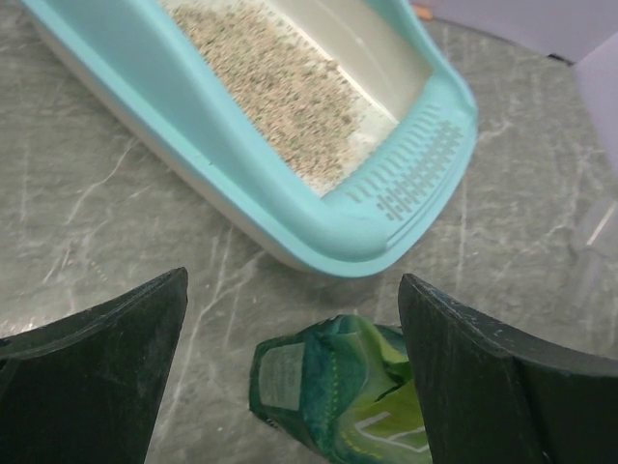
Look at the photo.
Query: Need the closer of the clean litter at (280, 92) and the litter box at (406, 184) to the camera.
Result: The litter box is the nearer one.
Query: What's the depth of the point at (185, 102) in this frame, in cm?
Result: Its depth is about 28.0cm.
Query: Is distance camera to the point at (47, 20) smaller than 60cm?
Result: yep
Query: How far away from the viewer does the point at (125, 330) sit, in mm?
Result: About 99mm.
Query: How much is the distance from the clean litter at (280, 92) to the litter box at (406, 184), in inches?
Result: Close to 8.0in.
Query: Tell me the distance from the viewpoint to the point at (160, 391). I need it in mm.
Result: I'd estimate 124mm.
